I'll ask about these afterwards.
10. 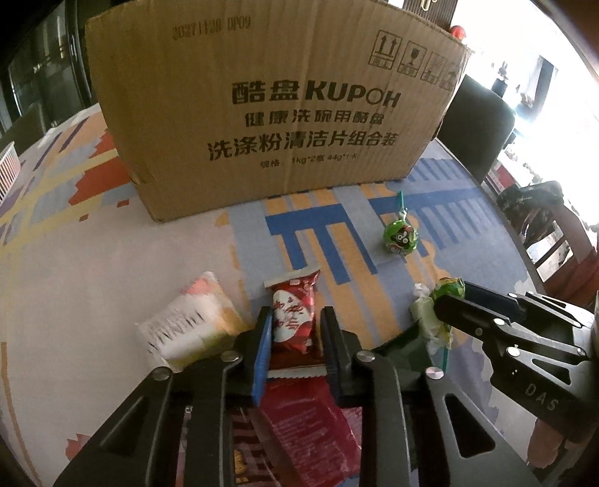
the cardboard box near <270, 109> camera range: 102 millimetres
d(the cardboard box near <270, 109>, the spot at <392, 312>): 140 millimetres
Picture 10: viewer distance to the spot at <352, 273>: 148 millimetres
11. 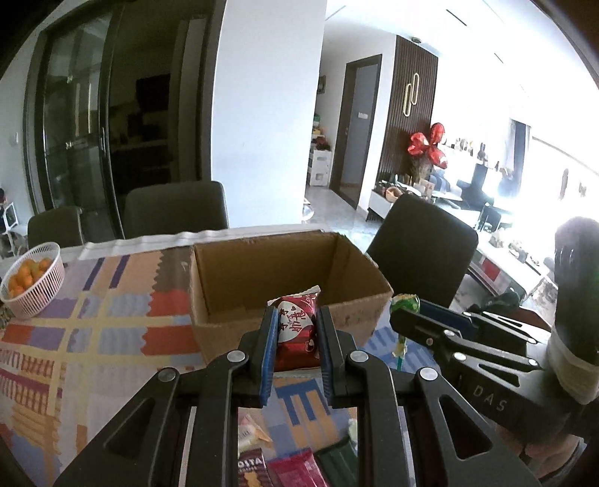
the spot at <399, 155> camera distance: 2276 millimetres
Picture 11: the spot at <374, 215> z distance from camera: 2553 millimetres
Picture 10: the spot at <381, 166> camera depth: 174 millimetres
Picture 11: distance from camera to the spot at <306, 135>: 1266 millimetres
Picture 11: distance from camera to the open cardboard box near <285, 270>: 370 millimetres
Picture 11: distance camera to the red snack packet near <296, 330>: 113 millimetres
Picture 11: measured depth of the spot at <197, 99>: 1037 millimetres
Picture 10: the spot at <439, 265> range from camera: 159 millimetres
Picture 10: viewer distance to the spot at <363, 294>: 141 millimetres
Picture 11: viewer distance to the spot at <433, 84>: 1784 millimetres
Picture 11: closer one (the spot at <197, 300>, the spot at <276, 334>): the spot at <276, 334>
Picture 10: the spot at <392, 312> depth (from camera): 137 millimetres
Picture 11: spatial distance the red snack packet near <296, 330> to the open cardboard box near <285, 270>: 258 millimetres
